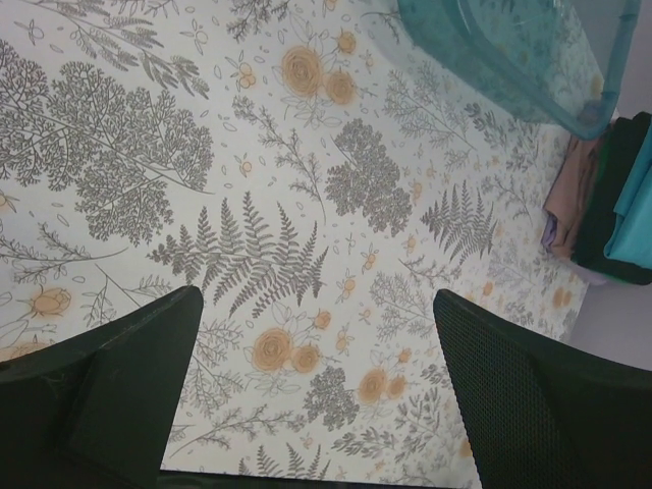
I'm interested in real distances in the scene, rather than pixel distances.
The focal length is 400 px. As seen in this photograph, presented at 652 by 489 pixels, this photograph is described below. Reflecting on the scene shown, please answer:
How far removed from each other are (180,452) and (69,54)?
0.292 metres

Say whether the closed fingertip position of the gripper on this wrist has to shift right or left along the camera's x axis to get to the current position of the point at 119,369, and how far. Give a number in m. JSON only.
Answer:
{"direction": "left", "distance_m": 0.044}

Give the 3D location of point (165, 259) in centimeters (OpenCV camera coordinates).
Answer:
(-10.9, 0.8, 28.5)

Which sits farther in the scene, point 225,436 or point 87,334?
point 225,436

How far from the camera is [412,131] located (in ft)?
1.350

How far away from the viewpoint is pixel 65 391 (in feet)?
0.235

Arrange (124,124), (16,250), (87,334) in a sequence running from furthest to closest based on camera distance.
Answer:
(124,124) → (16,250) → (87,334)

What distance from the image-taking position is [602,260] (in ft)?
1.881

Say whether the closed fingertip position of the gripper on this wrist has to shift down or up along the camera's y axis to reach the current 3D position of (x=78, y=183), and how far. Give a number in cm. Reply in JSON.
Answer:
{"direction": "up", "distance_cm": 5.8}

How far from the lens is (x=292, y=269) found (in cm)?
35.2

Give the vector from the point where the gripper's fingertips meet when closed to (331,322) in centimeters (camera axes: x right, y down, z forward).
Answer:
(1.5, 5.4, 23.9)

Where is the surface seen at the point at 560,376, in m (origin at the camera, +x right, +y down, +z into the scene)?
(0.044, 0.023, 0.071)

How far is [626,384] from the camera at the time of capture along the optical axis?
6.1cm

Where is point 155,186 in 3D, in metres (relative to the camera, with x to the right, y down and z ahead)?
(-0.111, -0.042, 0.273)

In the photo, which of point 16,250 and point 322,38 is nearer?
point 16,250

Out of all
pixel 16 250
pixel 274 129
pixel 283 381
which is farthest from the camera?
pixel 283 381

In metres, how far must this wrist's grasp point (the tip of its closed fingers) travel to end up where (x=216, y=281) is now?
0.179

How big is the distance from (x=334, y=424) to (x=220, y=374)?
15.3cm

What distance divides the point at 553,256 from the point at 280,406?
52.8 centimetres

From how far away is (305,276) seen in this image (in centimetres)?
36.1

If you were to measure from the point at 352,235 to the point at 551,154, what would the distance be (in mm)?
401

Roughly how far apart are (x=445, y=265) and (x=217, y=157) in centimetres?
30.7

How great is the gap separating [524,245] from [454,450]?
0.315 meters

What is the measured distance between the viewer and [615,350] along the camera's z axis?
0.755m

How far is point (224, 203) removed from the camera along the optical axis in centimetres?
30.4

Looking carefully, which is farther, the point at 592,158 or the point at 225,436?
the point at 592,158

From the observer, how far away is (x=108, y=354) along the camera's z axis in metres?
0.086
